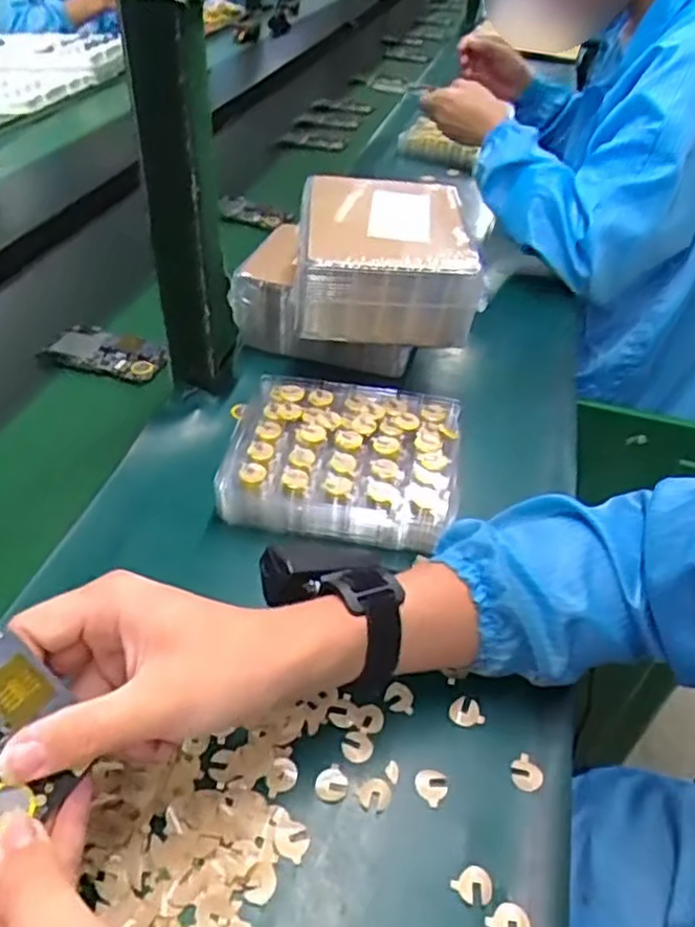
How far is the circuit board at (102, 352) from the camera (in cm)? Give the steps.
Opposite edges: (53, 341), (164, 367)
True size ≈ 11.4 cm
Size in pixels = √((164 - 53)² + (367 - 341)²) = 114 px
Focal length ≈ 700 px
Distance = focal length × true size / size in pixels = 700 × 11.4 / 114 = 70.0 cm
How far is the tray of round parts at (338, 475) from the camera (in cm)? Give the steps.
Opposite edges: (220, 464), (457, 499)
True size ≈ 19.0 cm
Size in pixels = √((457 - 220)² + (499 - 464)²) = 240 px
Distance = focal length × true size / size in pixels = 700 × 19.0 / 240 = 55.4 cm
